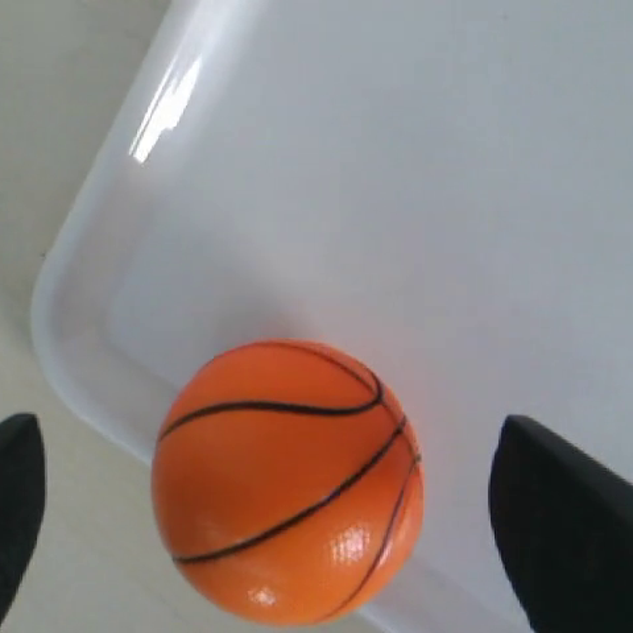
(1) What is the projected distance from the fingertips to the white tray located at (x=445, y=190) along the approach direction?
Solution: 2.2 inches.
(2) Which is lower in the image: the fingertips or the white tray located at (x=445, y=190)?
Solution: In the image, the fingertips appear lower than the white tray located at (x=445, y=190).
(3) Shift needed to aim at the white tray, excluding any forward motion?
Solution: About 1.7 inches to the right and 1.5 inches up.
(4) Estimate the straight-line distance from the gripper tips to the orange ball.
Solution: 0.2 inches from the fingertips.
